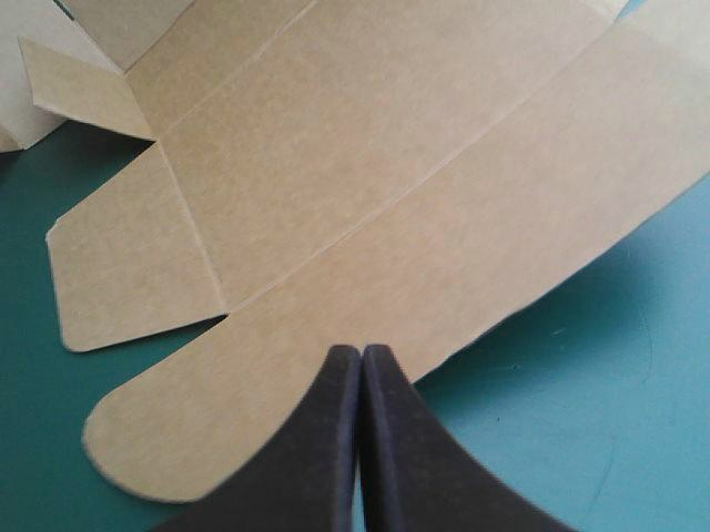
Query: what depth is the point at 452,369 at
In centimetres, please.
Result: 30.7 centimetres
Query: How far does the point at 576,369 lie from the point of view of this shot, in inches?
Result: 11.9 inches
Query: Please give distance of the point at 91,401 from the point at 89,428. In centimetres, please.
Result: 1.6 centimetres
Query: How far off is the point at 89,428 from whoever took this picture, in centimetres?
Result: 30.1 centimetres
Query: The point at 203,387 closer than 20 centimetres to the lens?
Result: no
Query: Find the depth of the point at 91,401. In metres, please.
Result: 0.312 metres
